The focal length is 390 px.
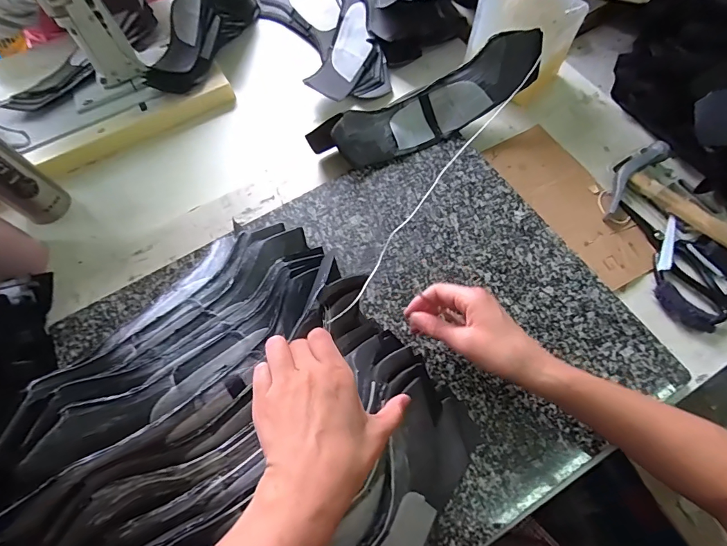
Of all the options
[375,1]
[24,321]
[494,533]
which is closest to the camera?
[494,533]

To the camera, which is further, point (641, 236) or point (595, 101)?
point (595, 101)

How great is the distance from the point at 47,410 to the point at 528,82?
2.145ft

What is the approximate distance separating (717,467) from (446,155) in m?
0.44

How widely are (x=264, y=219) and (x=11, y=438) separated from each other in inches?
13.16

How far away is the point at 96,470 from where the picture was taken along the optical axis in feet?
0.95

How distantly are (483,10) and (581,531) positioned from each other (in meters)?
0.72

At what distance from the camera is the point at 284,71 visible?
2.293 ft

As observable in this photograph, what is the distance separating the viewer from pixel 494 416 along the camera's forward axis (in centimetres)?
42.1

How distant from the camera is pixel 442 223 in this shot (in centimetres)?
51.8

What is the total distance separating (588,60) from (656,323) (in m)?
0.47

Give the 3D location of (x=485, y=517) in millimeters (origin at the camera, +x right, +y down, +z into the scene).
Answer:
(119, 238, 385)

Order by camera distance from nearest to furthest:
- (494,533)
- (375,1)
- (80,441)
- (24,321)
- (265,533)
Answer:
(265,533), (80,441), (494,533), (24,321), (375,1)

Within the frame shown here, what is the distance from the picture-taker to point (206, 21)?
65.0 centimetres

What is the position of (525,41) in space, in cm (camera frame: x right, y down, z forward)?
(21.7, -30.9, 52.2)

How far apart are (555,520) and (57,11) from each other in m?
0.98

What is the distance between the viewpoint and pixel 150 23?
0.75 metres

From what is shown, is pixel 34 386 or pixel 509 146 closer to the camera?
pixel 34 386

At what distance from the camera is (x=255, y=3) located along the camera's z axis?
2.496 feet

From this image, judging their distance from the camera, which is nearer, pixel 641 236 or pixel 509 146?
pixel 641 236

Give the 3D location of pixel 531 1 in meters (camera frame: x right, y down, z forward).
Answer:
(0.222, -0.359, 0.514)

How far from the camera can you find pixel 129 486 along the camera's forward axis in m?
0.31

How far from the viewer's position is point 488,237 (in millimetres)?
506
